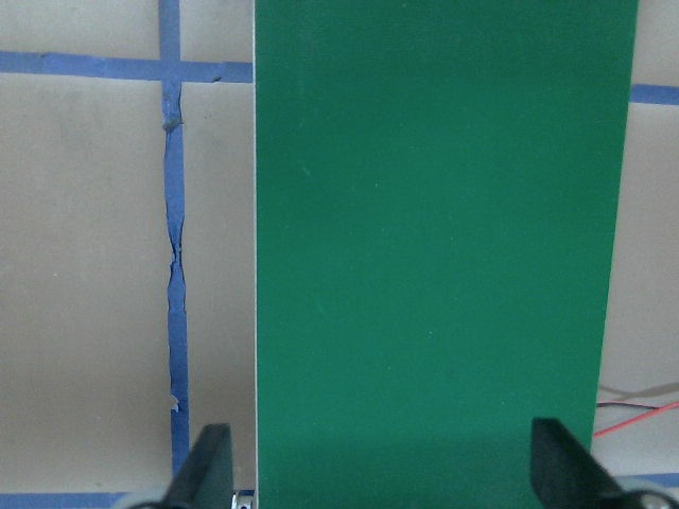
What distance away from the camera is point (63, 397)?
0.888 feet

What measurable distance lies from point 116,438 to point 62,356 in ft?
0.180

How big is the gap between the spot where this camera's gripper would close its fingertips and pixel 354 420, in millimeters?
53

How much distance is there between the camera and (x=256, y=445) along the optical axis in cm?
20.9

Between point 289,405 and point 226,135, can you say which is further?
point 226,135

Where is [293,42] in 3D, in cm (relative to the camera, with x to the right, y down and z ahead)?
(-1.8, -7.9, 18.3)

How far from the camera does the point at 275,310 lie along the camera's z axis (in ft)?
0.654

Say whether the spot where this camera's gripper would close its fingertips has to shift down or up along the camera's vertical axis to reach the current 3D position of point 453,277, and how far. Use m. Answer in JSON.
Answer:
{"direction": "up", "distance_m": 0.048}

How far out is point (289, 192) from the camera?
0.630 ft

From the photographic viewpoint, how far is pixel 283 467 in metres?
0.211

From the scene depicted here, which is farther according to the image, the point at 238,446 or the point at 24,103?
the point at 238,446

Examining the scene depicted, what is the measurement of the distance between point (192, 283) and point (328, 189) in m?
0.113

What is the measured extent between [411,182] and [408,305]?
0.051 metres

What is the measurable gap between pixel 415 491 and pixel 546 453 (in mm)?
103

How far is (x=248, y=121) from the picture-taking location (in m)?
0.256

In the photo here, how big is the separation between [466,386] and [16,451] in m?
0.249

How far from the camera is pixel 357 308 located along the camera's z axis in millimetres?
203

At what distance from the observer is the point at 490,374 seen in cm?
21.4

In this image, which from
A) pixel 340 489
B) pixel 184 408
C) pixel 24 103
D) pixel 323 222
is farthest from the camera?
pixel 184 408

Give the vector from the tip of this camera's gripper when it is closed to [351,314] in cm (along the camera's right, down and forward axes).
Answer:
(-0.8, -3.3, 4.3)

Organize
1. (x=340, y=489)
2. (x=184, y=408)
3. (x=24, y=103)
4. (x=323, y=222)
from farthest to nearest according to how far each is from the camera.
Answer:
(x=184, y=408), (x=24, y=103), (x=340, y=489), (x=323, y=222)

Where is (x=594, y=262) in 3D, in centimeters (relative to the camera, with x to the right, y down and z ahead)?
(10.7, 0.3, 20.9)

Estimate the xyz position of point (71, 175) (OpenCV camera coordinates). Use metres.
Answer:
(-0.138, -0.041, 0.252)

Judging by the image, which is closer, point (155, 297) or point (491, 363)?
point (491, 363)

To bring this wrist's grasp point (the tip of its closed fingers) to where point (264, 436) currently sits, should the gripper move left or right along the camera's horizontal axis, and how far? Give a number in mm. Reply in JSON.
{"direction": "left", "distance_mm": 44}

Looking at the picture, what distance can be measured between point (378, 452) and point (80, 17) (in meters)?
0.250

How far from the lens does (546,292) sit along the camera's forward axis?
21.0 centimetres
